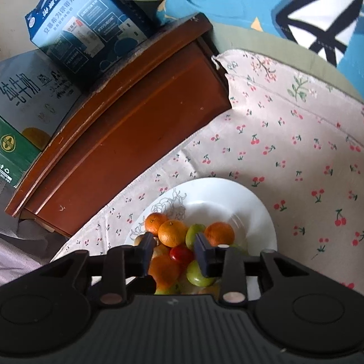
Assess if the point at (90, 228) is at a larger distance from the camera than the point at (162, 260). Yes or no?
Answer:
yes
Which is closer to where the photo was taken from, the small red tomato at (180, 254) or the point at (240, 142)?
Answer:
the small red tomato at (180, 254)
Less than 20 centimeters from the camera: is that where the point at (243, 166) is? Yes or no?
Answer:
no
